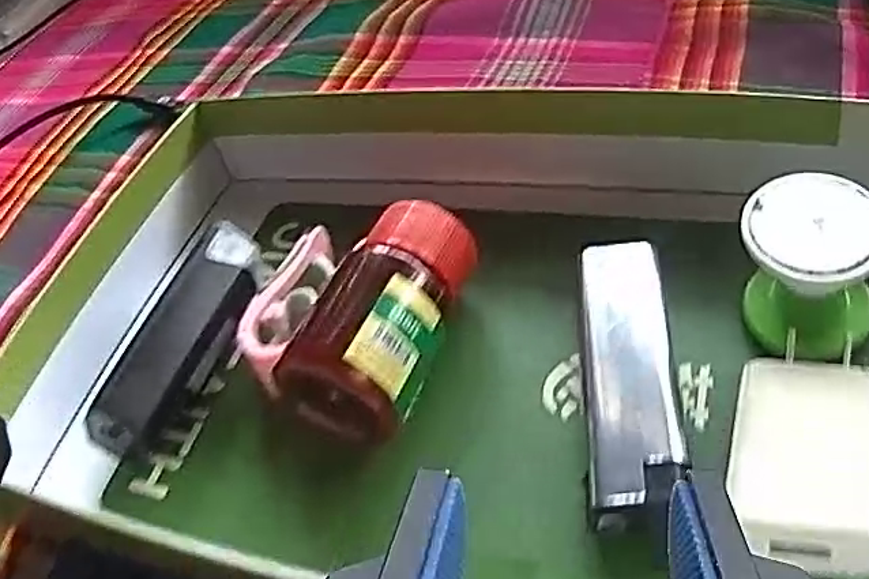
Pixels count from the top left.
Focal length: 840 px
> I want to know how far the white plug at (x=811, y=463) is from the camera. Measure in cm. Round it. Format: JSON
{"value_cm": 15}
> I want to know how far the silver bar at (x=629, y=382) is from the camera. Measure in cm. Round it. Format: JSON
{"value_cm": 19}
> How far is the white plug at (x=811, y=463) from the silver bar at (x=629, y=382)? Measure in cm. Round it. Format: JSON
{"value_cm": 5}
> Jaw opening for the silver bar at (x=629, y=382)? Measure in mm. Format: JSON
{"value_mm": 20}
